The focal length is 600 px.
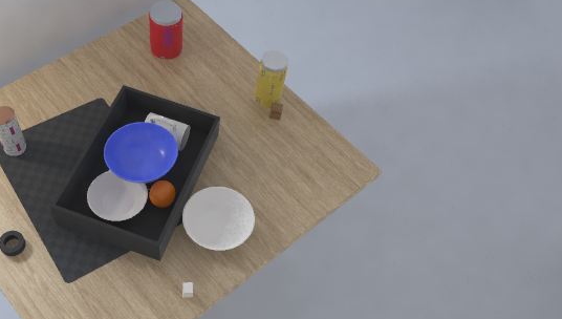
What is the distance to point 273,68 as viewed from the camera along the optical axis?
1.494 metres

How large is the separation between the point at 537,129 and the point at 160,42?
1831 mm

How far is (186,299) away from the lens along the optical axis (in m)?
1.279

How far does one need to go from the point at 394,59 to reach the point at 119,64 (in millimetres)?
1572

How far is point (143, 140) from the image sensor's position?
1.429 metres

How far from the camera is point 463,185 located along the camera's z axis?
2.503 metres

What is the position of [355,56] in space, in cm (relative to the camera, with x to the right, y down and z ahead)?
(33.9, -47.2, 283.0)

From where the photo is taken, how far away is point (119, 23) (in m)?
1.744

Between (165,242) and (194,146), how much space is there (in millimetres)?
297

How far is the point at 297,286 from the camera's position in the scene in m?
2.137

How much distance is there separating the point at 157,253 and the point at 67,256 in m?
0.205

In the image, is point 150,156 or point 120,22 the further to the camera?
point 120,22

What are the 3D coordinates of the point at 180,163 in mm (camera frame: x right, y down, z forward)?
(-248, 9, 1470)

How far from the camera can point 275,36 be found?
9.284 feet

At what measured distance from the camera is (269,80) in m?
1.522
